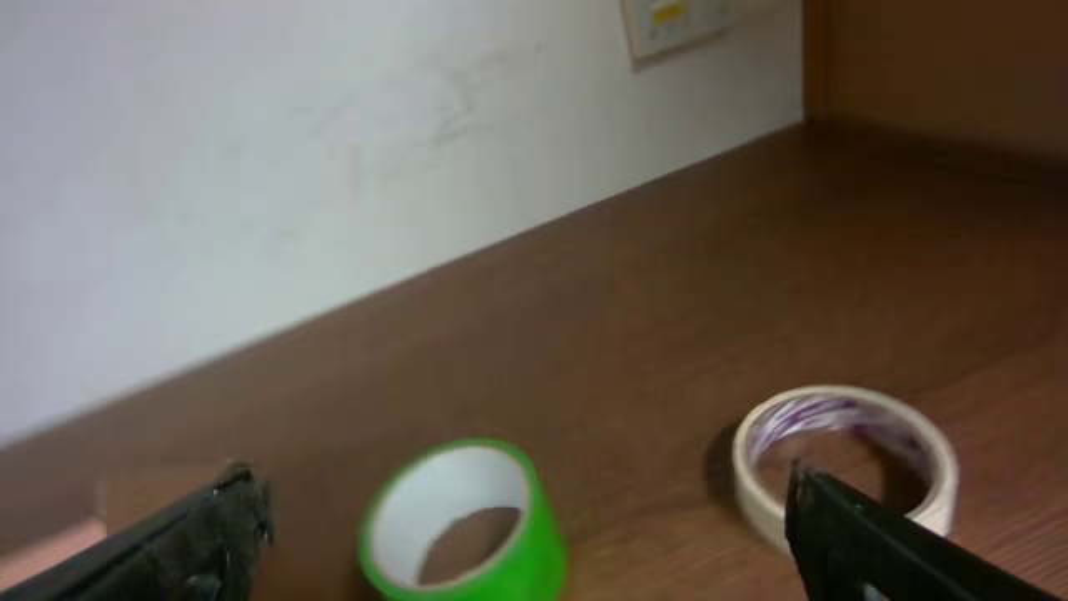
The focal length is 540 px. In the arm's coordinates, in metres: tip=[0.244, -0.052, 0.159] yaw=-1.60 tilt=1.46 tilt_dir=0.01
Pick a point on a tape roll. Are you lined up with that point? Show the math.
Tape roll: at (473, 476)
Spot straight below the gripper: below the image
Gap right in the image ≈ -0.078 m
Gap up in the image ≈ 0.142 m
Image right, in the arm's axes = (cos(yaw), sin(yaw)) = (cos(-1.60), sin(-1.60)) = (-0.029, -1.000)
Image up, in the arm's axes = (-sin(yaw), cos(yaw)) = (1.000, -0.029)
Move = gap right × image right + gap up × image up = -0.078 × (-0.029, -1.000) + 0.142 × (1.000, -0.029) = (0.144, 0.074) m
Target = tip + move = (0.244, -0.052) + (0.144, 0.074) = (0.388, 0.022) m
Distance to move = √(0.144² + 0.074²) = 0.162 m
Lined up (within 0.02 m)? 0.162 ≥ 0.02, so no
